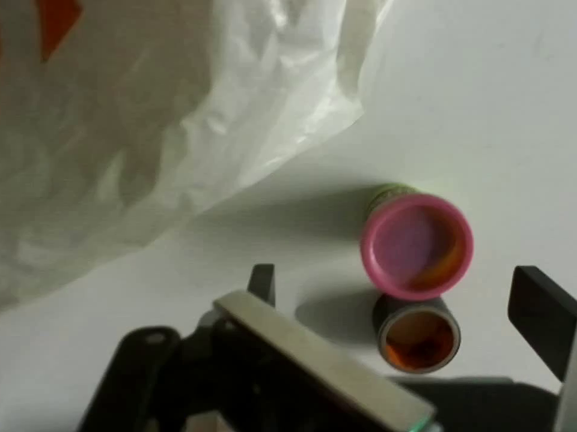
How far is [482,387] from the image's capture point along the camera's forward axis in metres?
0.08

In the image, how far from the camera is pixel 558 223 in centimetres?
23.9

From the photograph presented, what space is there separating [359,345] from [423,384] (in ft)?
0.64

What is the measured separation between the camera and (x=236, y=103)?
16.0 cm

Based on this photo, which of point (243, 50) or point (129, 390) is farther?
point (243, 50)

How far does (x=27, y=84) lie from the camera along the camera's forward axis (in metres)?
0.18

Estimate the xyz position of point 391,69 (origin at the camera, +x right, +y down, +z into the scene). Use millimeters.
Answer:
(52, -74, 220)

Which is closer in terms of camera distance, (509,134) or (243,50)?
(243,50)

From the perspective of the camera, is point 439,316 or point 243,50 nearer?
point 243,50

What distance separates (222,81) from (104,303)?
0.18 metres

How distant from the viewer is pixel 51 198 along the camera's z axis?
176 millimetres

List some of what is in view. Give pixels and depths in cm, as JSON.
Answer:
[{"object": "crinkled plastic bag", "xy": [122, 143], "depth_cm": 16.8}]

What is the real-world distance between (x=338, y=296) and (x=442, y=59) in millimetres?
143

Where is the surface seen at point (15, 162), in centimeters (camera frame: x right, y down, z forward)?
(-10.5, -2.1, 17.7)

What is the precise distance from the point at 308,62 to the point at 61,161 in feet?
0.33

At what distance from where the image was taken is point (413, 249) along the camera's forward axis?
20.1 centimetres

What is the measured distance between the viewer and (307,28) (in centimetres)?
15.6

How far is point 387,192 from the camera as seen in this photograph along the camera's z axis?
0.23m
